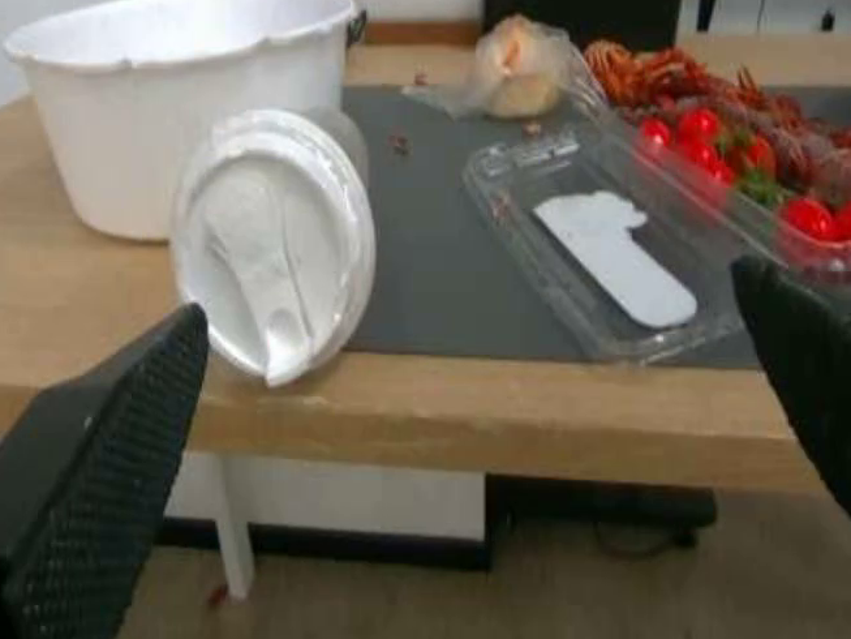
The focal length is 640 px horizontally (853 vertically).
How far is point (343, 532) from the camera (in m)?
1.20
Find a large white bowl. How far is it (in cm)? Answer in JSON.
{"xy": [133, 78], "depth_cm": 34.5}
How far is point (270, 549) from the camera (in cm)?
121.3
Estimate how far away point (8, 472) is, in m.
0.08
